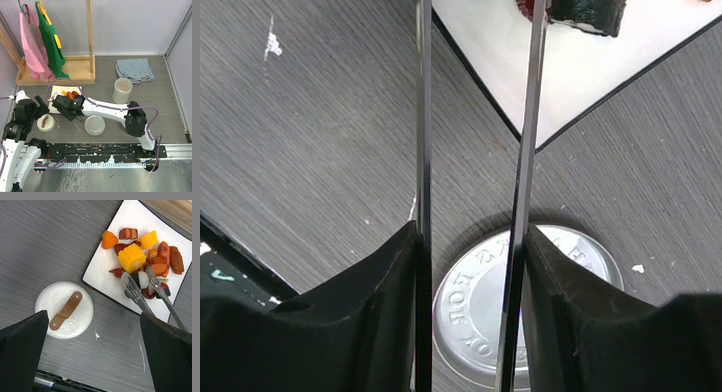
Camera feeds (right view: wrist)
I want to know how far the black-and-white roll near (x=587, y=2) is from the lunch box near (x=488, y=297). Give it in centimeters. 19.8 centimeters
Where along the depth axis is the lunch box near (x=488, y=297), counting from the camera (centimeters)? 29.2 centimeters
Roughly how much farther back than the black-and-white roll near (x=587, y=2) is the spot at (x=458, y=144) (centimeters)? 7.2 centimeters
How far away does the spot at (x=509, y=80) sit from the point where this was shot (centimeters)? 22.0 centimeters
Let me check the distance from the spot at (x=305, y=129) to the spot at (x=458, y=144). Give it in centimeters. 8.8 centimeters
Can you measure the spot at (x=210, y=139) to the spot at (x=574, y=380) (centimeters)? 23.8 centimeters
